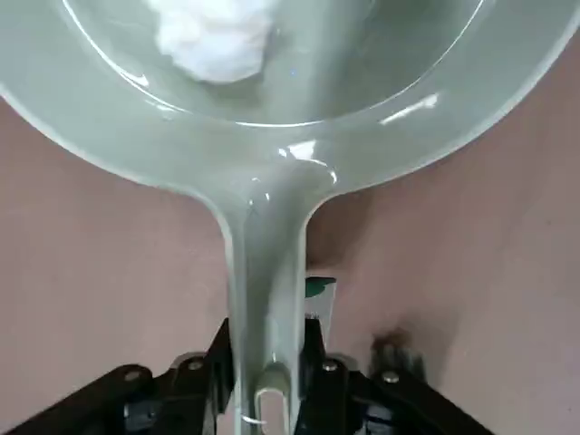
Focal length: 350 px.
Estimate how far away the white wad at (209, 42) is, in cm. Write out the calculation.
Physical size: about 5.0 cm
Endpoints: (156, 42), (266, 42)
Apparent size = 266 - 156 = 110 px
Distance = focal length * physical size / apparent size = 350 * 5.0 / 110 = 15.9 cm
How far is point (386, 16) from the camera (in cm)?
15.1
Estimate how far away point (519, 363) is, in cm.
23.5
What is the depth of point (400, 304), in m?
0.22
